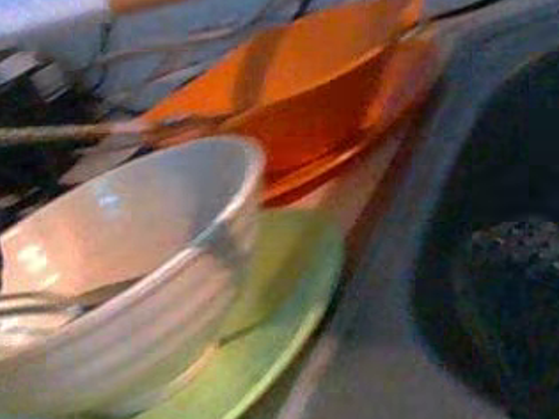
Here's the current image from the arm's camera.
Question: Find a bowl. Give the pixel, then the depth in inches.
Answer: (119, 254), 13.1 inches

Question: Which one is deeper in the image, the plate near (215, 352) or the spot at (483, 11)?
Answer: the spot at (483, 11)

